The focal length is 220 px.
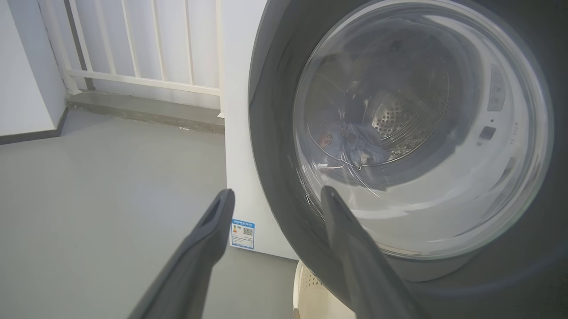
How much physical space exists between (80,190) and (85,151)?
340 millimetres

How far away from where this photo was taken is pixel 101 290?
1.667 feet

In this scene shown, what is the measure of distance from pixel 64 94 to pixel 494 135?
185.6cm

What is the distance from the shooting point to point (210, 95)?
1.265 m

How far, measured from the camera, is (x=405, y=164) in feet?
1.496

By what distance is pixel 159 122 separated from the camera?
1291mm

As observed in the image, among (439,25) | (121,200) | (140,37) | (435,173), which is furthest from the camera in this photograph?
(140,37)

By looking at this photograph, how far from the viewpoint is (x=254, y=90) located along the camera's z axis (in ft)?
1.222

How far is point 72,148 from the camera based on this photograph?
1036 mm

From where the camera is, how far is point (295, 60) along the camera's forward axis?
1.130ft

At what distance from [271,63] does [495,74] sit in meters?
0.358

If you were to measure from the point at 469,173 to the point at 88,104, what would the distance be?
180.8 cm

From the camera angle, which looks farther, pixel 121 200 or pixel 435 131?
pixel 121 200

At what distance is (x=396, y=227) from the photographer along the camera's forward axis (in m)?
0.489

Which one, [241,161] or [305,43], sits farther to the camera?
[241,161]

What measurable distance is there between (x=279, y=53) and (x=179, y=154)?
0.896m

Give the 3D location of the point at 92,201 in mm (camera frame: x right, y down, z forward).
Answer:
(-684, 168, 755)

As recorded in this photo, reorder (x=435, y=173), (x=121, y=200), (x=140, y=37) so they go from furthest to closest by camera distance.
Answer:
(x=140, y=37)
(x=121, y=200)
(x=435, y=173)

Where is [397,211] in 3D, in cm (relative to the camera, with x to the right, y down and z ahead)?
(25.3, 12.6, 48.2)

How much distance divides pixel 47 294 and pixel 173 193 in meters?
0.426

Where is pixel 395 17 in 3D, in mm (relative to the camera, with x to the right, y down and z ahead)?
(170, -210, 325)

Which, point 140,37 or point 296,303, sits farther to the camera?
point 140,37

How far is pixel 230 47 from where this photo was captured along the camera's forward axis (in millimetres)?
367
